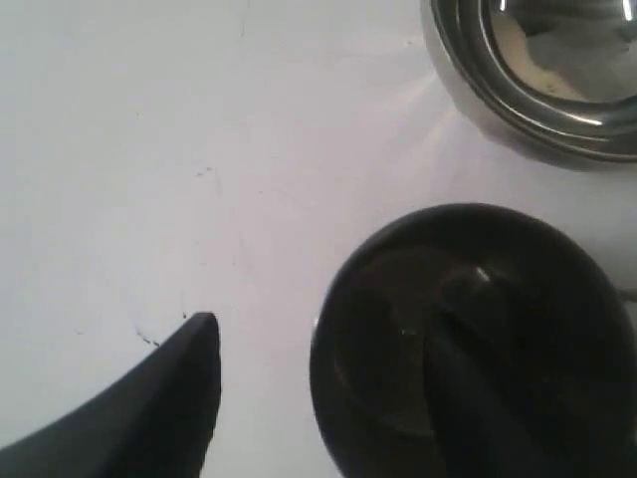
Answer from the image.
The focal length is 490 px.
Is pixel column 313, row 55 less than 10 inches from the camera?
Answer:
Yes
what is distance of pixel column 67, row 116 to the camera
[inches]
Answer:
Around 8.5 inches
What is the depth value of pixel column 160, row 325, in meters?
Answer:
Around 0.196 meters
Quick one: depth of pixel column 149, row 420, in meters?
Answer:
Around 0.082 meters
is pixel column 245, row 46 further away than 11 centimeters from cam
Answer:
Yes
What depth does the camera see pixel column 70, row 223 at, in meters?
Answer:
Around 0.206 meters
